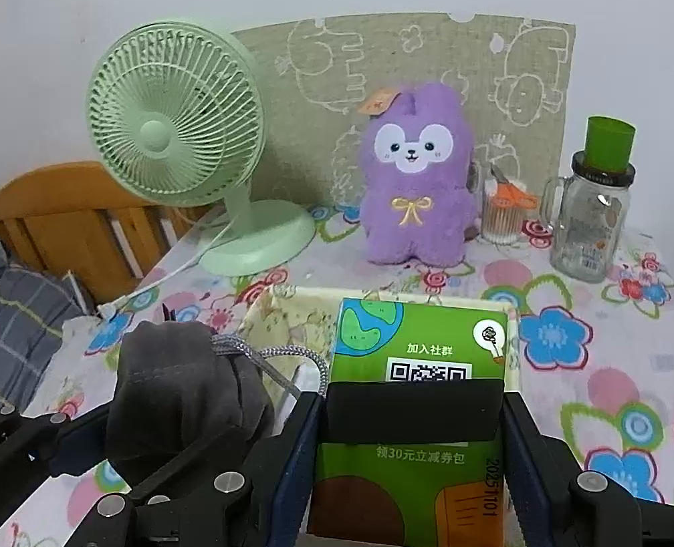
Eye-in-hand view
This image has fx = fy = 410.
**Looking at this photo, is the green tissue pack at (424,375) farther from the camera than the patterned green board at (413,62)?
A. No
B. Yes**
A

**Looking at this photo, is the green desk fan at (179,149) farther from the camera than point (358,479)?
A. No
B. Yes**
B

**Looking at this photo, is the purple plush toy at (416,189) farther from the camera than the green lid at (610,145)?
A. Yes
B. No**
A

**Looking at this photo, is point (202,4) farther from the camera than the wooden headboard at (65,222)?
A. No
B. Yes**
A

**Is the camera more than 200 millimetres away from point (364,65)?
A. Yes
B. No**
A

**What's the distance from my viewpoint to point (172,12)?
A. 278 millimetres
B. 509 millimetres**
B

